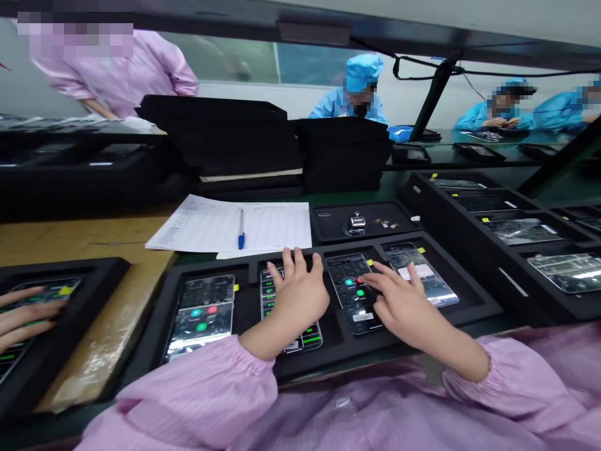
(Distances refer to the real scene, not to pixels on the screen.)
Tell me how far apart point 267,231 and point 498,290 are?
462 millimetres

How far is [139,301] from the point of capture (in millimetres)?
348

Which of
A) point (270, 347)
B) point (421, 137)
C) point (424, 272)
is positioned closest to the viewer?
point (270, 347)

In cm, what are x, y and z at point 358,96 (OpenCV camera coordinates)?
(32.3, -94.4, 106.1)

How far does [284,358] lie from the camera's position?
0.833 ft

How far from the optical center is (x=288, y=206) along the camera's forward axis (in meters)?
0.55

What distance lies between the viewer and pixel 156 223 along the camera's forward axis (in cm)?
51.4

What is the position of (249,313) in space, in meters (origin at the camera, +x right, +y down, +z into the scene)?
(-0.072, 0.171, 0.312)

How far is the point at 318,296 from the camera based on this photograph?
26.3 centimetres

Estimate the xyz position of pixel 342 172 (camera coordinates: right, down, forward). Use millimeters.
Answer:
(129, -212, 585)

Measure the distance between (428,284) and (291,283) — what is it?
0.779 ft

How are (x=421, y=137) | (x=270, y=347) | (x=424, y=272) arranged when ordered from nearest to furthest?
(x=270, y=347) → (x=424, y=272) → (x=421, y=137)

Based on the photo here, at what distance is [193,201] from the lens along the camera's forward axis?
539mm

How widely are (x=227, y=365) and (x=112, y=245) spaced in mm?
400

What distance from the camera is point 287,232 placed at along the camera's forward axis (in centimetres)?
46.1

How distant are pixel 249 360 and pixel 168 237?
34.4 cm

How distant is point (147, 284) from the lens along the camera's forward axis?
0.37 metres

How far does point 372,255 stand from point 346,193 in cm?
33.7

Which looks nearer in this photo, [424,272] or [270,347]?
[270,347]

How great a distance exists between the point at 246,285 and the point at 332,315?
0.15 metres

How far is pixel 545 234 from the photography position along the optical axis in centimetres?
31.5
